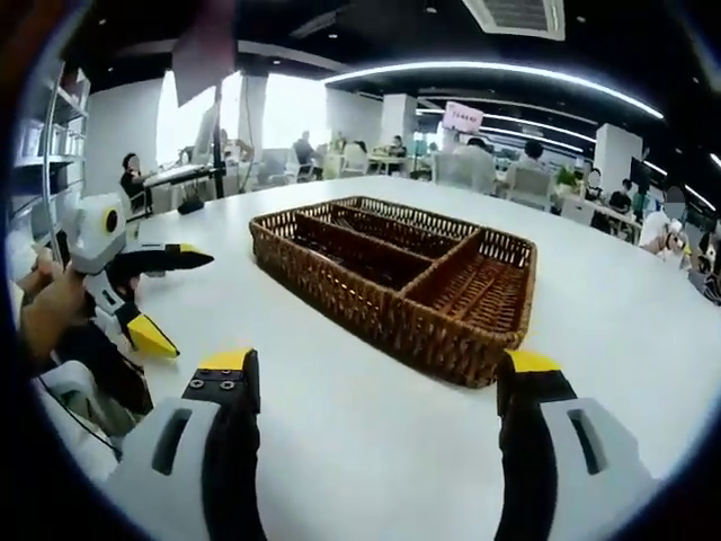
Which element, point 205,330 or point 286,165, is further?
point 286,165

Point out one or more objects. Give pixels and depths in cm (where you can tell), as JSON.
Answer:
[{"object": "tray", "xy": [383, 310], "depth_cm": 18.0}, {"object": "white table", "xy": [608, 293]}]

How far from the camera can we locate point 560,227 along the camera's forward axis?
64.3 cm

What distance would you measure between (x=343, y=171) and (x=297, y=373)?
3835 millimetres

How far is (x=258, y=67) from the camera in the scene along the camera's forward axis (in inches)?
117.01

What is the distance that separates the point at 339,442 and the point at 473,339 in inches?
4.21

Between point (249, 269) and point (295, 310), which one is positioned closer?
point (295, 310)

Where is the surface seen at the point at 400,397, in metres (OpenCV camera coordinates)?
(0.019, 0.102, 0.144)

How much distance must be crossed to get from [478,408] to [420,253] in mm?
233

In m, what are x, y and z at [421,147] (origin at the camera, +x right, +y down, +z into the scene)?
(0.955, -2.050, 4.288)

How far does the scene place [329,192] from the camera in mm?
766

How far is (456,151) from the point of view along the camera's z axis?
1.917m

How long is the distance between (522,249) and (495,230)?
5.3 cm

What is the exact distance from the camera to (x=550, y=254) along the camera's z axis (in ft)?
1.331

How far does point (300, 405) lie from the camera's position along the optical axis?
0.131m

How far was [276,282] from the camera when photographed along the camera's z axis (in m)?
0.267

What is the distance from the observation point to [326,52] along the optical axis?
3140mm

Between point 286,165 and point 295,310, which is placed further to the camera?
point 286,165
